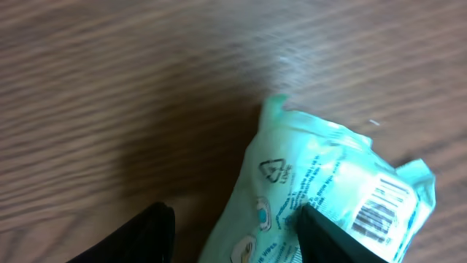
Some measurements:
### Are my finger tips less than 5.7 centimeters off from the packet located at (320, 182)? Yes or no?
yes

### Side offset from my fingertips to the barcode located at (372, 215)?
right: 0.053 meters

